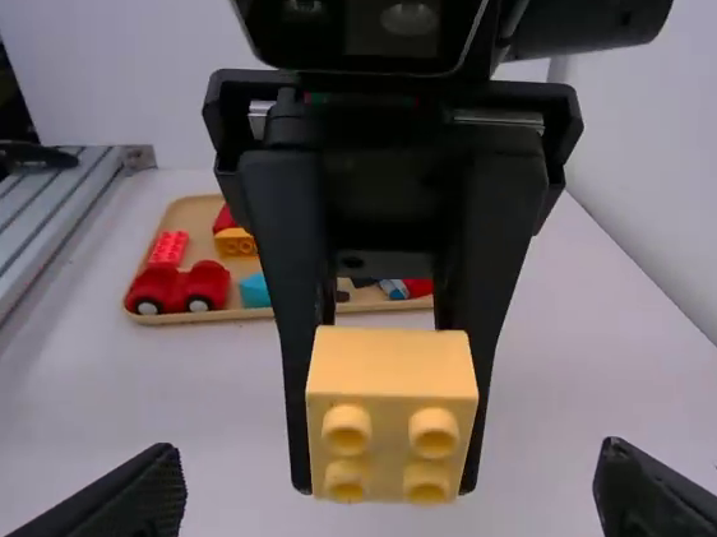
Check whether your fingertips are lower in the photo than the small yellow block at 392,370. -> Yes.
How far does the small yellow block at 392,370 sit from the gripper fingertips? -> 0.7 inches from the fingertips.
